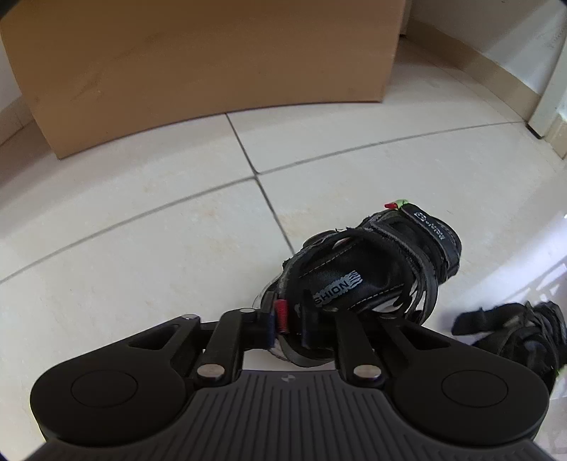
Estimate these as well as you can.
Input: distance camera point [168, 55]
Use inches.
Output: 10.6 inches
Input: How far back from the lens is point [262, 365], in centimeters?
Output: 18.7 centimeters
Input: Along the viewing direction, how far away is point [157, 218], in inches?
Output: 10.6 inches
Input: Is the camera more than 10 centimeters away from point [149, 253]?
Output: yes
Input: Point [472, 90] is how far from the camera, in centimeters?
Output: 52.7 centimeters
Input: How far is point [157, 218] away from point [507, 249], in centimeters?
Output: 42.7 centimeters
